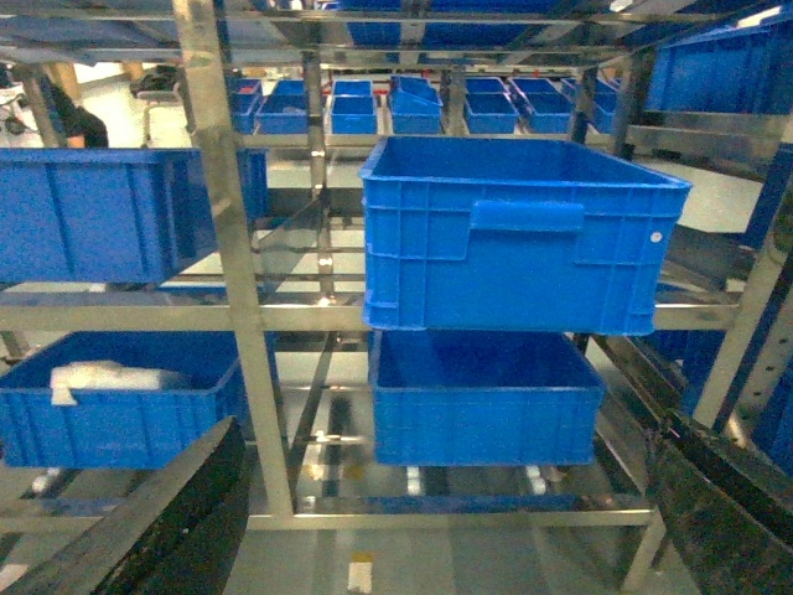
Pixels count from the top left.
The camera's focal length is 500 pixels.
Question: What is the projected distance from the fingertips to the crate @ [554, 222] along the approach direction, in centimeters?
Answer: 36.4 cm

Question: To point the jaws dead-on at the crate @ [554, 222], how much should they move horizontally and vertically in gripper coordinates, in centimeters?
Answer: Right by 12.7 cm, down by 9.4 cm

